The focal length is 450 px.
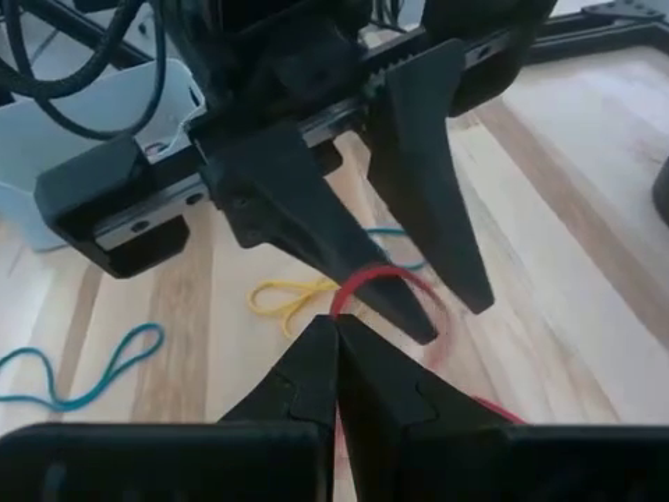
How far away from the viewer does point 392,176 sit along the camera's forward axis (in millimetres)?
158

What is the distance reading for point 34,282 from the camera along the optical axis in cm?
34.3

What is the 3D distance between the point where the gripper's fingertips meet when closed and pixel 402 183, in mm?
63

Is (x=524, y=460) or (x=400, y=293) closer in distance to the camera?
(x=524, y=460)

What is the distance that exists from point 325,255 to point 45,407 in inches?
9.33

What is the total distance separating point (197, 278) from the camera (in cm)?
33.3

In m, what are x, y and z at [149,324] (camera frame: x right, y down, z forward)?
(-0.129, 0.051, 0.305)

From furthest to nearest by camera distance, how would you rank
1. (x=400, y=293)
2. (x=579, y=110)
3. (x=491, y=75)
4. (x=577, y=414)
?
(x=579, y=110) > (x=577, y=414) > (x=491, y=75) > (x=400, y=293)

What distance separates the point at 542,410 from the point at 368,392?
0.21 m

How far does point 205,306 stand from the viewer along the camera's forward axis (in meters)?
0.31

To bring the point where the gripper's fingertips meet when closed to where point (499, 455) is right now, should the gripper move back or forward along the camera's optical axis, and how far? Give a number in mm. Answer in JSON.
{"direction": "back", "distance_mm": 71}

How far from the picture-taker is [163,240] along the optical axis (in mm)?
167

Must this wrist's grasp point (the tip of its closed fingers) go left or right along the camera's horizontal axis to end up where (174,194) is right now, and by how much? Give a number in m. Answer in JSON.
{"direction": "left", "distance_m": 0.053}

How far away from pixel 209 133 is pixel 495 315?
0.22 meters

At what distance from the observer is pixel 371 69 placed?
0.509ft

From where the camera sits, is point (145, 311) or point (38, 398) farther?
point (145, 311)

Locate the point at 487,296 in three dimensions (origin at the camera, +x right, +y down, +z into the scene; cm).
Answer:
(4.4, 1.3, 13.7)

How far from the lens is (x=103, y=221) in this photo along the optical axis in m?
0.14

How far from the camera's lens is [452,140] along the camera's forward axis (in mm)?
435

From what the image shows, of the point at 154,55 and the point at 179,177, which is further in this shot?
the point at 154,55

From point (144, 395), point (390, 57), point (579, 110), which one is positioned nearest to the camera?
point (390, 57)

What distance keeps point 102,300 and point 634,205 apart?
1.323ft

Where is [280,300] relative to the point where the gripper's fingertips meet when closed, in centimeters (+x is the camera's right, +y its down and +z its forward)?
(-3.8, 1.5, 20.3)

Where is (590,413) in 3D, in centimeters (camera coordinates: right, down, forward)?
(13.2, 8.4, 24.5)

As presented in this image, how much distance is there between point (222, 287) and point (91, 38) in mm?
317

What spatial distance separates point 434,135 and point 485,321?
0.18 m

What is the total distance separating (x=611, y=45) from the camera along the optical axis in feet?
1.75
